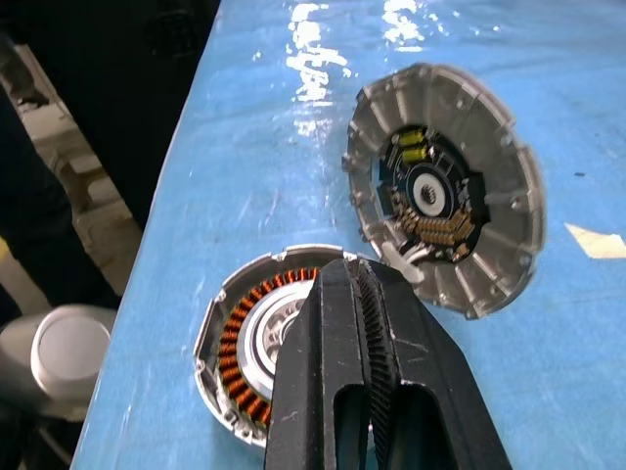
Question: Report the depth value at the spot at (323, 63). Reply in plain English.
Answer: Estimated at 17.2 inches.

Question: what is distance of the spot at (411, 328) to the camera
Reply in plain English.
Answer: Around 2.8 inches.

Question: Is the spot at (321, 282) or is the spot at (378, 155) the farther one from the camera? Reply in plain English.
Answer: The spot at (378, 155) is farther.

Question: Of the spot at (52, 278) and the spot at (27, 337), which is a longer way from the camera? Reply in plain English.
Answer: The spot at (52, 278) lies farther out.

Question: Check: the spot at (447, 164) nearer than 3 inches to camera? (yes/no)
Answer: no

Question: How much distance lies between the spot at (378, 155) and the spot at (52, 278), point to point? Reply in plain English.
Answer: approx 39.2 inches

